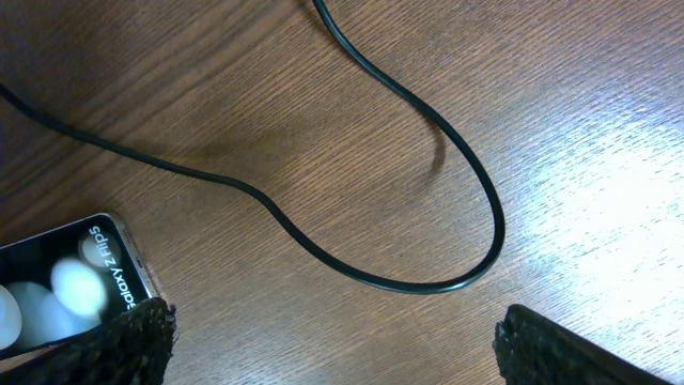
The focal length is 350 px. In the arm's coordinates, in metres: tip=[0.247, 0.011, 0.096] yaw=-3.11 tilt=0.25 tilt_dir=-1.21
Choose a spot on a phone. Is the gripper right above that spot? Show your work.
Phone: pixel (75, 278)
Going straight down, the gripper lands at: (355, 217)
Gap right in the picture ≈ -0.173 m
Gap up in the picture ≈ -0.043 m
Picture right, in the arm's axes = (cos(yaw), sin(yaw)) = (cos(-3.11), sin(-3.11)) = (-1.000, -0.032)
Picture up, in the arm's axes = (-sin(yaw), cos(yaw)) = (0.032, -1.000)
Move = gap right × picture right + gap up × picture up = -0.173 × (-1.000, -0.032) + (-0.043) × (0.032, -1.000) = (0.172, 0.049) m
Goal = tip + move = (0.247, 0.011) + (0.172, 0.049) = (0.419, 0.060) m
Length of the move = √(0.172² + 0.049²) = 0.179 m
Lined up (within 0.02 m)? 0.179 ≥ 0.02, so no
